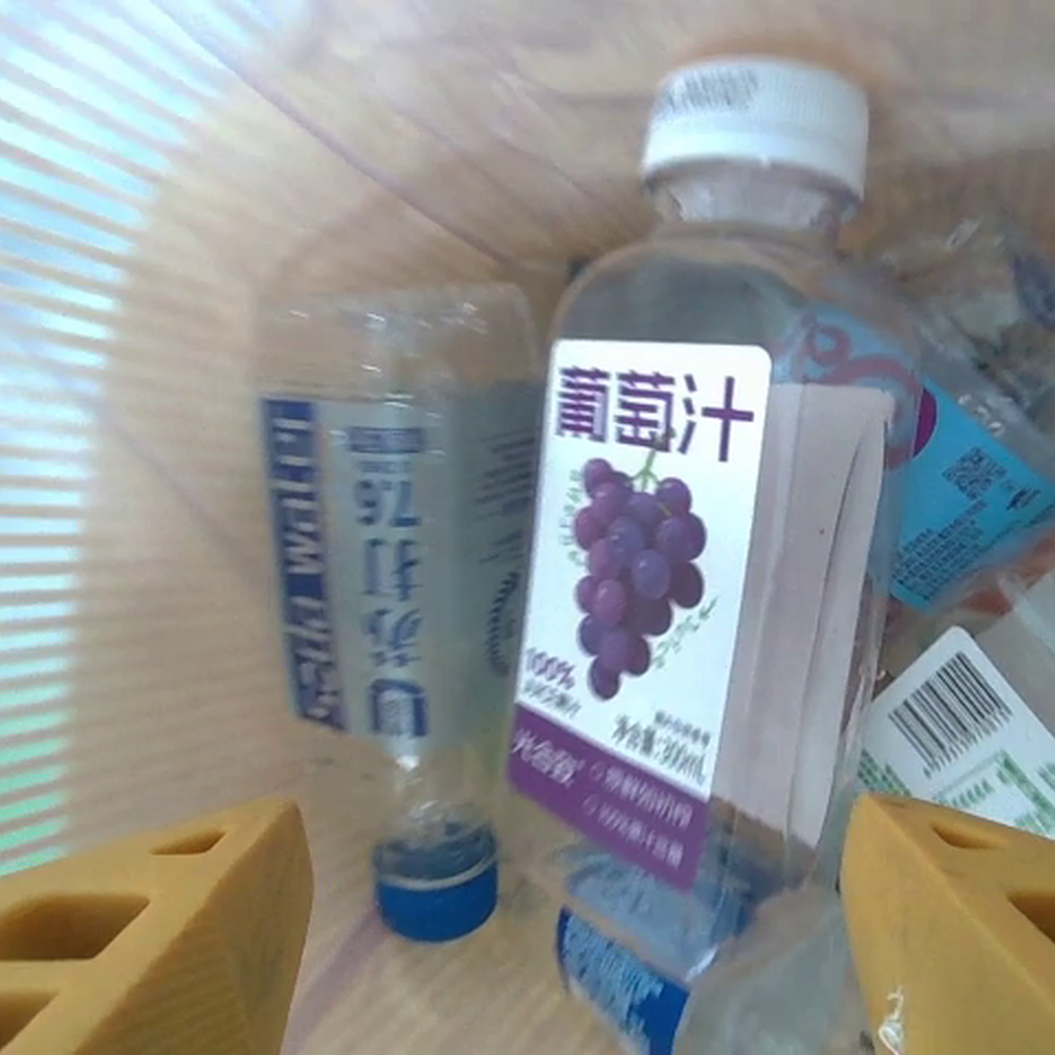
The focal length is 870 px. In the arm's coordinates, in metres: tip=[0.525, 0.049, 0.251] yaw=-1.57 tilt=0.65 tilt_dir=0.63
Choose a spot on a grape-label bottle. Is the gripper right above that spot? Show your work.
Grape-label bottle: pixel (682, 572)
Where the gripper would land: (712, 745)
Offset right in the picture ~ -0.005 m
Offset up in the picture ~ 0.029 m
Picture right, in the arm's axes = (cos(yaw), sin(yaw)) = (cos(-1.57), sin(-1.57)) = (0.001, -1.000)
Picture up, in the arm's axes = (-sin(yaw), cos(yaw)) = (1.000, 0.001)
Move = offset right * picture right + offset up * picture up = -0.005 * (0.001, -1.000) + 0.029 * (1.000, 0.001) = (0.029, 0.005) m
Goal = tip + move = (0.525, 0.049) + (0.029, 0.005) = (0.554, 0.054) m
Distance to move = sqrt(0.029**2 + 0.005**2) = 0.029 m
Lined up (within 0.02 m)? 0.029 >= 0.02, so no
